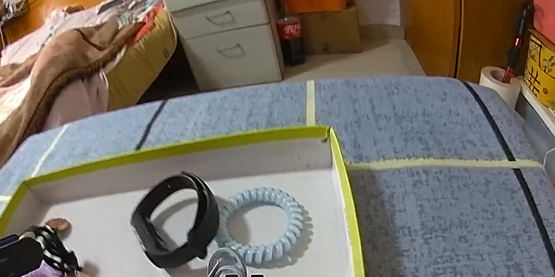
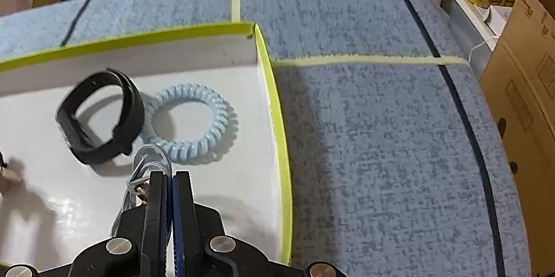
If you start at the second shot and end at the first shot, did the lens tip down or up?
Up.

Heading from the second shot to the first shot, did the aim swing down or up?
Up.

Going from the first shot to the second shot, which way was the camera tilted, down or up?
Down.

